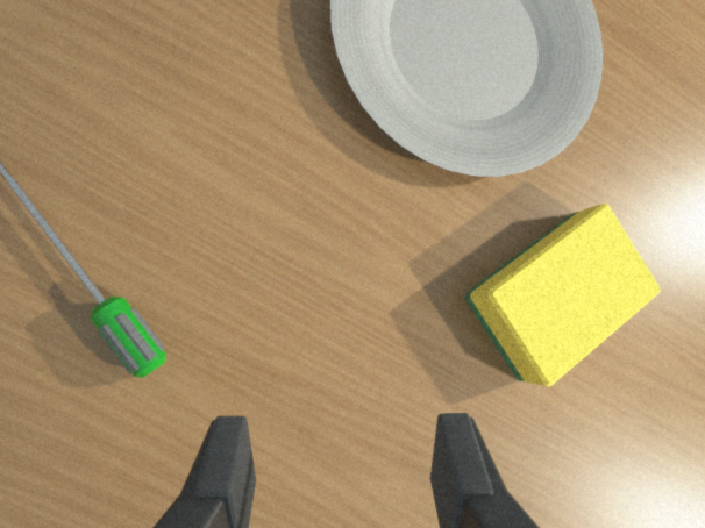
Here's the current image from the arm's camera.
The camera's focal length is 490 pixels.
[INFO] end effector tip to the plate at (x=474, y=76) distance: 266 mm
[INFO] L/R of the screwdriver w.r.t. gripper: left
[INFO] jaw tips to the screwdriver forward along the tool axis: 115 mm
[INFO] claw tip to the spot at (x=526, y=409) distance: 222 mm
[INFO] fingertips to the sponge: 211 mm
